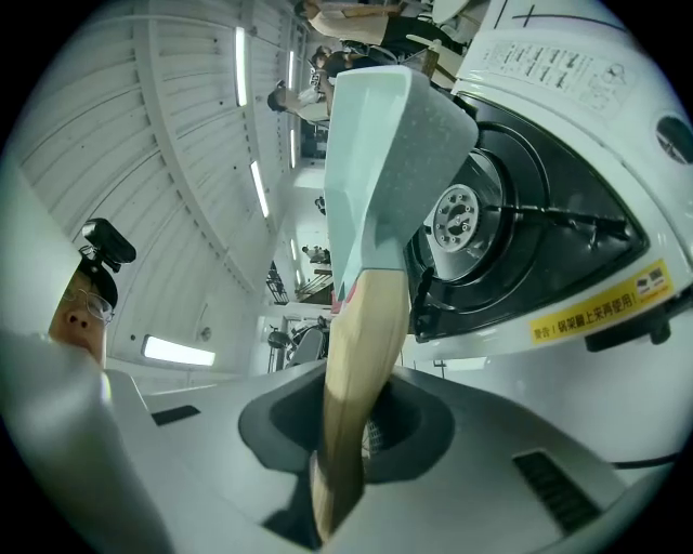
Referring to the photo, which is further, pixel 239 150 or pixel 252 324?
pixel 252 324

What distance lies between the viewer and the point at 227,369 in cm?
270.1

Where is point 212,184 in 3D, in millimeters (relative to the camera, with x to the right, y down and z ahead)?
(-2215, -1486, 1986)

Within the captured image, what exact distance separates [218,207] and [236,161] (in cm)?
106.3

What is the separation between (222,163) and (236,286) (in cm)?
245.4

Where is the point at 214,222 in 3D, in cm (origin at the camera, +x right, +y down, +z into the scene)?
(-229.8, -91.9, 226.1)

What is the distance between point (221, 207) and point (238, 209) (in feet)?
1.912

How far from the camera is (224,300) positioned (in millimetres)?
2776

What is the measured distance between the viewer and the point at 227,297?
9.447 feet

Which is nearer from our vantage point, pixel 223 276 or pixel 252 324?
pixel 223 276

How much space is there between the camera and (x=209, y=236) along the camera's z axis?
208.9 cm

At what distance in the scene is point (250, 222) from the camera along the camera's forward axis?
3472 millimetres

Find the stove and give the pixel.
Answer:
(585, 77)

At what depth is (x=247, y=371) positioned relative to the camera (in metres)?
3.101

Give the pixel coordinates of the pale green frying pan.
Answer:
(379, 150)

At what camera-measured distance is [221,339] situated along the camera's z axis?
2615 millimetres

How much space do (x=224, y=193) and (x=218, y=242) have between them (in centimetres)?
97.5

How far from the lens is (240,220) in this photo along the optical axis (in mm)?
3062

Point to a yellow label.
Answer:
(601, 305)
